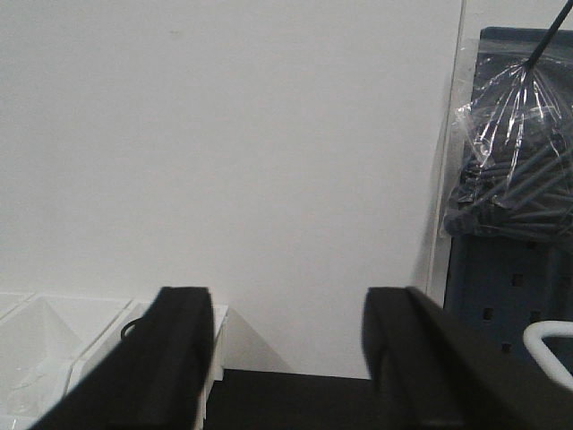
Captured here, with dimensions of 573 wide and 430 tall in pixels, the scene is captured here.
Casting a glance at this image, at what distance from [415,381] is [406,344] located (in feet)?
0.037

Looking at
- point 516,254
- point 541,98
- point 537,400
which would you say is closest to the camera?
point 537,400

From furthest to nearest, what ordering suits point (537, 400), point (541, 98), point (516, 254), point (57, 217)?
point (57, 217) > point (516, 254) > point (541, 98) > point (537, 400)

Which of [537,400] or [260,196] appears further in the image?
[260,196]

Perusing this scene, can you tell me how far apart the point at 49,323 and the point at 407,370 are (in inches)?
30.67

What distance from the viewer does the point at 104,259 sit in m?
0.717

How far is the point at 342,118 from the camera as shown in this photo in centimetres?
65.8

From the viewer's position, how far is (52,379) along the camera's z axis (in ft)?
2.245

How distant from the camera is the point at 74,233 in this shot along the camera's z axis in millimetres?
711

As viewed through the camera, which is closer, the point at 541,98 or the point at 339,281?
the point at 541,98

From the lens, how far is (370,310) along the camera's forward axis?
0.104m

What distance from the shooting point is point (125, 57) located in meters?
0.654

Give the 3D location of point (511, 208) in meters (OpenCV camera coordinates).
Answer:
(0.287, 0.010, 0.568)

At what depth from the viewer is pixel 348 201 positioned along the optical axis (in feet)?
2.229

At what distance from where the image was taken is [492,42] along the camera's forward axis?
24.23 inches

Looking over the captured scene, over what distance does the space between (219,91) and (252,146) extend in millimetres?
93

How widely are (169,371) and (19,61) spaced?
28.81 inches

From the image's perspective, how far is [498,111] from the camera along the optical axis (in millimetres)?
600

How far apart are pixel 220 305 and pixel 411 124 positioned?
411 mm

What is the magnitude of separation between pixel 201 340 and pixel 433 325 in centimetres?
5.0

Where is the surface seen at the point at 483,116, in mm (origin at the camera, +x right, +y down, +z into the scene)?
(267, -114, 605)

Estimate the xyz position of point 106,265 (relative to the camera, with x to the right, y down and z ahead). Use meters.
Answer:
(-0.289, 0.105, 0.719)

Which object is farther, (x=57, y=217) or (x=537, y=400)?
(x=57, y=217)
